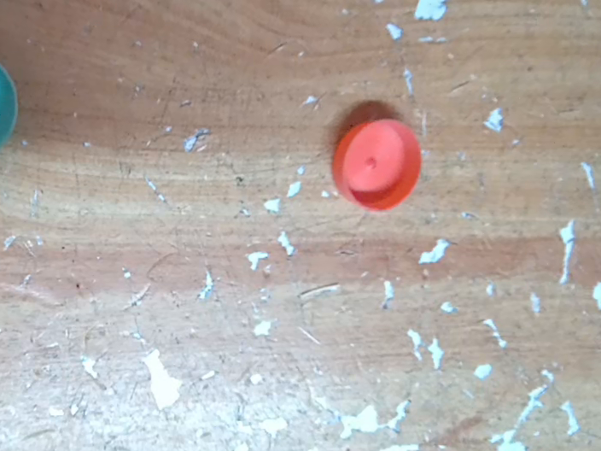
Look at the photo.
### the depth at the spot at (236, 342)?
1) 19.3 centimeters
2) 39.3 centimeters
1)

### What's the camera depth reading for the spot at (287, 136)?
1) 37.7 centimeters
2) 26.6 centimeters
3) 18.7 centimeters
4) 53.5 centimeters
3)

### what depth is the spot at (244, 189) at
1) 9.2 centimeters
2) 18.4 centimeters
2)

### How far away from the viewer does the spot at (76, 137) sit?
1) 10.5 centimeters
2) 15.8 centimeters
3) 7.0 centimeters
2)

### What's the straight distance from the spot at (277, 43) over to the spot at (244, 189)?
1) 2.3 centimeters
2) 4.2 centimeters
3) 7.5 centimeters
4) 1.3 centimeters
2)

### Identify whichever of the spot at (277, 43) and the spot at (532, 73) lies farther from the camera.
1) the spot at (277, 43)
2) the spot at (532, 73)
2)

### Can you tell how far the spot at (574, 5) is from the camera?
1) 45.5 centimeters
2) 22.3 centimeters
3) 10.9 centimeters
2)

